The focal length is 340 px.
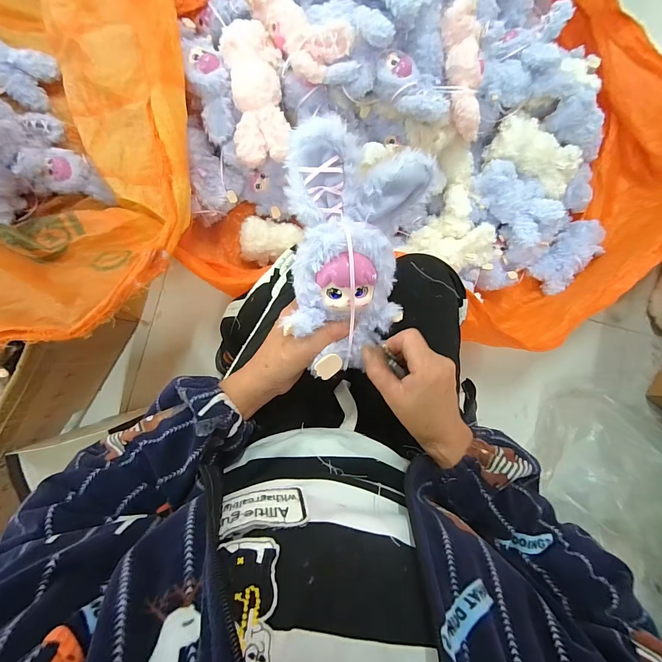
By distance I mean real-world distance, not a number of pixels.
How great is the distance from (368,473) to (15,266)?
546 millimetres

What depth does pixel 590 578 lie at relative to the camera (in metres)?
0.279

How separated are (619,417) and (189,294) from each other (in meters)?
1.029

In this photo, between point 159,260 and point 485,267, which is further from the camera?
point 485,267

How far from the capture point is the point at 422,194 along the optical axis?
30.9 cm

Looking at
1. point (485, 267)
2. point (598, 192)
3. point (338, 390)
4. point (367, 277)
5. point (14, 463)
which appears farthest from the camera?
point (598, 192)

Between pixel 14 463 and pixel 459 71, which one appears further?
pixel 459 71

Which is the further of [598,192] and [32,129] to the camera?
[598,192]

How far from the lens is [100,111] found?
2.152 feet

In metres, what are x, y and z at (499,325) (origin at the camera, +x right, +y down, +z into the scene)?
(0.405, -0.012, 0.814)

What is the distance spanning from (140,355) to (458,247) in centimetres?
74.3

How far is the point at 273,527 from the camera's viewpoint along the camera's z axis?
0.199 meters

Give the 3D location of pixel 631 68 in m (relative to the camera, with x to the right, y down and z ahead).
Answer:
(0.694, -0.606, 0.780)

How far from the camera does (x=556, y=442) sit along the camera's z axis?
0.780 m

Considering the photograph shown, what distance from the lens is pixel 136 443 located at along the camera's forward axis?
0.945ft

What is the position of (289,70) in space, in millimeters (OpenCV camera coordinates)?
(-77, -488, 634)

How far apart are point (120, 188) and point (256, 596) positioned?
690 mm

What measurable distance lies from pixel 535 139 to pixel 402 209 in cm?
60.6

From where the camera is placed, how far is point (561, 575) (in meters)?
0.281

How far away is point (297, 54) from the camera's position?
1.972ft

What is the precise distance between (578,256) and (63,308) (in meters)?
1.053

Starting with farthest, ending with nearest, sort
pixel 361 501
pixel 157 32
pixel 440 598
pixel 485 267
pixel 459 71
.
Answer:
pixel 485 267 > pixel 459 71 > pixel 157 32 > pixel 361 501 > pixel 440 598

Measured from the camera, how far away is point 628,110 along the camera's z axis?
820 mm
